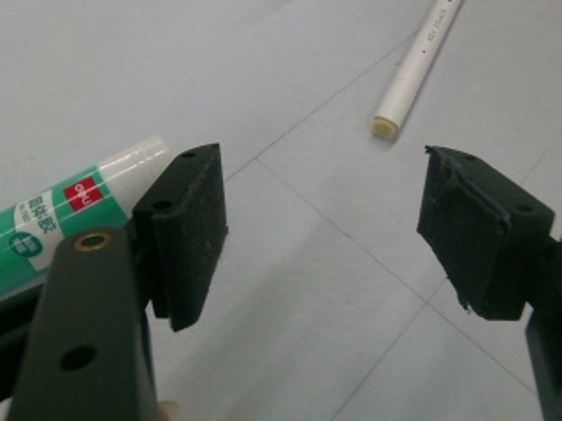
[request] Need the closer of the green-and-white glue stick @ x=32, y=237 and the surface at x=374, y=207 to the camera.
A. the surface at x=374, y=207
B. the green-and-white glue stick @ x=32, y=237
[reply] B
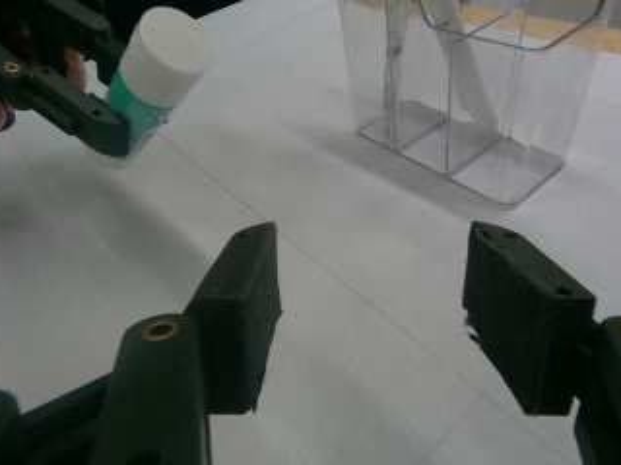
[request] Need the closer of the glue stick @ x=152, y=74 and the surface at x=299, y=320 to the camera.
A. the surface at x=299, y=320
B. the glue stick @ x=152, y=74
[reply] B
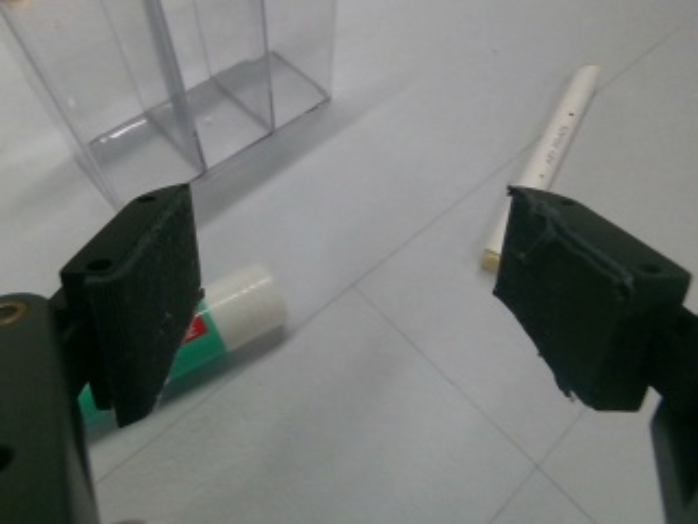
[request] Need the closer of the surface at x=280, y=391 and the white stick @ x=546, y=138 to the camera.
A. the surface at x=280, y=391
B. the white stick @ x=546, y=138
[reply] A
